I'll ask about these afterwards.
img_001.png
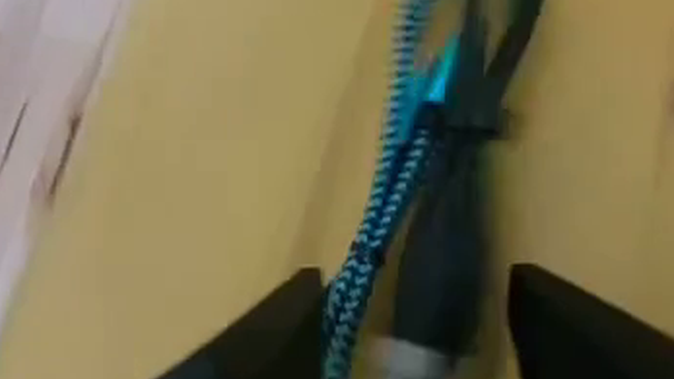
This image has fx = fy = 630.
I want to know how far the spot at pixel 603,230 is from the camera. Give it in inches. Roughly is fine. About 5 inches.
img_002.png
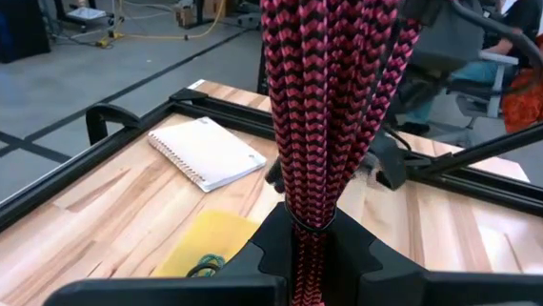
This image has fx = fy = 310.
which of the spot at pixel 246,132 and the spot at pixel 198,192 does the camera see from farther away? The spot at pixel 246,132.
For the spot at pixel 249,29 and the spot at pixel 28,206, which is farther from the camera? The spot at pixel 249,29.
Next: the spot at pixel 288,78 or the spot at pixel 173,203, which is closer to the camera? The spot at pixel 288,78.
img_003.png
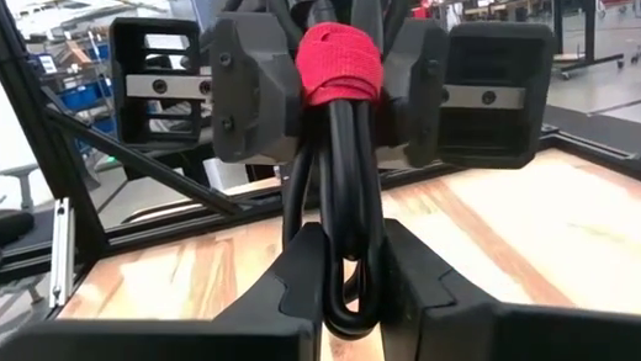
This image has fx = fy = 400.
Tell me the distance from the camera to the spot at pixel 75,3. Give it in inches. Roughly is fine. About 159 inches.
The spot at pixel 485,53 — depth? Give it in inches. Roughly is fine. About 7 inches.
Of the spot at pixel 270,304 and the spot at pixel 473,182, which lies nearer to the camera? The spot at pixel 270,304.
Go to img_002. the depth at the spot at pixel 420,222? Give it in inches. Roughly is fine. About 18 inches.
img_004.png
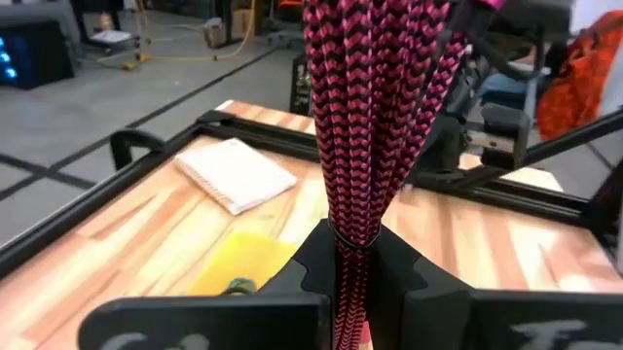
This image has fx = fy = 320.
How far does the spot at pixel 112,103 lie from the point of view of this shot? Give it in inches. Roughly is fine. About 103 inches.
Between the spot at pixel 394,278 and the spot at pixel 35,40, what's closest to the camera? The spot at pixel 394,278.
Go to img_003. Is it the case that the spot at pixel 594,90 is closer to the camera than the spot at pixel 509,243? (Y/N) N.
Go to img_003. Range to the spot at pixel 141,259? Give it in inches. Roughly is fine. About 22 inches.
